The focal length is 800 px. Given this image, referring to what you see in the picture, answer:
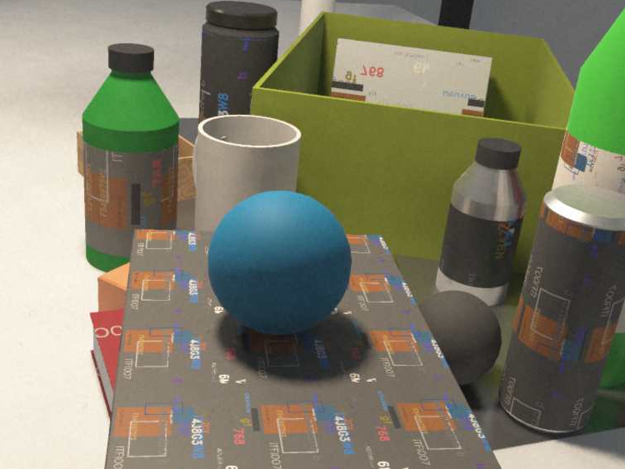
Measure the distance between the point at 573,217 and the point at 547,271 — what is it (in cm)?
3.4

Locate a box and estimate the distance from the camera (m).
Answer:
(411, 77), 0.873 m

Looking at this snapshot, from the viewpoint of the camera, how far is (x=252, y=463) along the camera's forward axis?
0.297 meters

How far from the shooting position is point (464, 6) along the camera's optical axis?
2.519 metres

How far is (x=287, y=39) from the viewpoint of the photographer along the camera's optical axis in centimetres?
137.7

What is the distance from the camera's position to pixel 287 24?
59.10 inches

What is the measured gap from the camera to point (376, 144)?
2.011 ft

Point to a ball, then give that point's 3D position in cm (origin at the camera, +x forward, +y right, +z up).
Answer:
(279, 262), at (34.0, -1.4, -1.2)

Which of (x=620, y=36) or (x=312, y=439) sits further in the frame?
(x=620, y=36)

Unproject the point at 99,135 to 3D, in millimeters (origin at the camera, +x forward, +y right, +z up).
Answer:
(534, -141, 66)

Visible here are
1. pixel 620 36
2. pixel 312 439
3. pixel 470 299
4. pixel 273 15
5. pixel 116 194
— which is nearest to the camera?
pixel 312 439

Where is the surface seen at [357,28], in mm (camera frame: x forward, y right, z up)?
(950, 53, 243)

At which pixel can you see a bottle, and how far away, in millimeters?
(484, 223), 555 millimeters

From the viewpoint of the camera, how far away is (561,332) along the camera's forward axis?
42.4cm

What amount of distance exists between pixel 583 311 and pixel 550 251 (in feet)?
0.119

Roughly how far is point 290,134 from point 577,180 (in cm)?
21.7

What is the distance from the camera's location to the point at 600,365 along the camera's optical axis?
0.437 meters

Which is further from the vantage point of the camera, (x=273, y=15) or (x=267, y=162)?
(x=273, y=15)

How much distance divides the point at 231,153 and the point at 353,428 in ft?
0.885

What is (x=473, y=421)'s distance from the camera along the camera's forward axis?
1.090 feet
